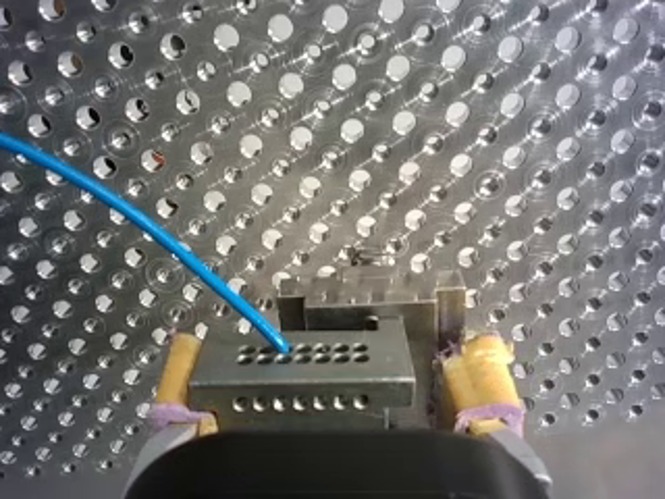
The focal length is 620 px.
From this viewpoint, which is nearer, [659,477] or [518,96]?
[518,96]

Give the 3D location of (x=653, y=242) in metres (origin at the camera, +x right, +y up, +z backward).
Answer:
(0.144, 0.003, -0.282)

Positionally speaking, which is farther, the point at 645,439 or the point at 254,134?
the point at 645,439

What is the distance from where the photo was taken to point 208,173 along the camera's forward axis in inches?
10.64

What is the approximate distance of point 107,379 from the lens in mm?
317

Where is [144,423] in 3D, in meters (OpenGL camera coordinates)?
(-0.099, -0.091, -0.327)

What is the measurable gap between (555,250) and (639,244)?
0.120ft

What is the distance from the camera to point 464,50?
24.8cm

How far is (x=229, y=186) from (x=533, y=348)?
165 millimetres

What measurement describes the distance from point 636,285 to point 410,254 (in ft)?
0.348

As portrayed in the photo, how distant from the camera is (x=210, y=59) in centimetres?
25.1

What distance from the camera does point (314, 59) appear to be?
0.250m

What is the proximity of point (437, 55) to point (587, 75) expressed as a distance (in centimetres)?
6.0

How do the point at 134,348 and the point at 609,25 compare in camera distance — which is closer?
the point at 609,25

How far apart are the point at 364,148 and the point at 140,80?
0.095 metres

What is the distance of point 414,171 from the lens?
0.884ft

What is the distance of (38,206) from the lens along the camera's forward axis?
278 mm

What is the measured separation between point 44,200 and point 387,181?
15.1 centimetres

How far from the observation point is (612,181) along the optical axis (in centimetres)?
27.0

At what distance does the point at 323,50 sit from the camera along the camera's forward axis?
0.248 m

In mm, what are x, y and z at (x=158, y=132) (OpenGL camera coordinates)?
(-72, 49, -263)
